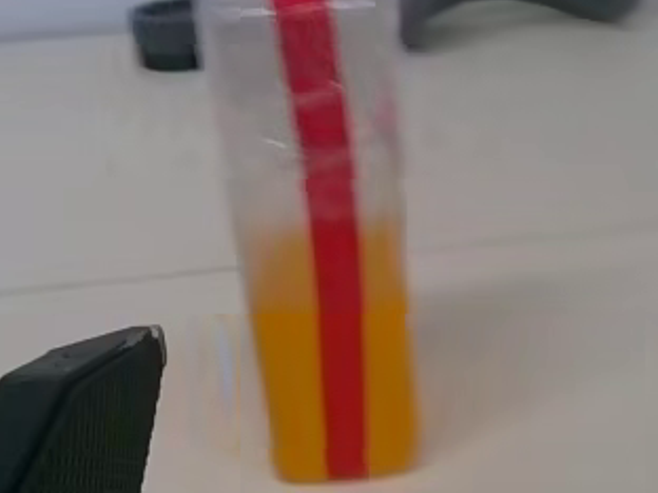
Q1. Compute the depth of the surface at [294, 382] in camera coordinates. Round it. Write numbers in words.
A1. eight inches

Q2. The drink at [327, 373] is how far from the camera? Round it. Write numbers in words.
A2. eight inches

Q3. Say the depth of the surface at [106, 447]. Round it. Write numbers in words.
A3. three inches

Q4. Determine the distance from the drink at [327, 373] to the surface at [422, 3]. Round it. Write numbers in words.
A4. fifteen inches

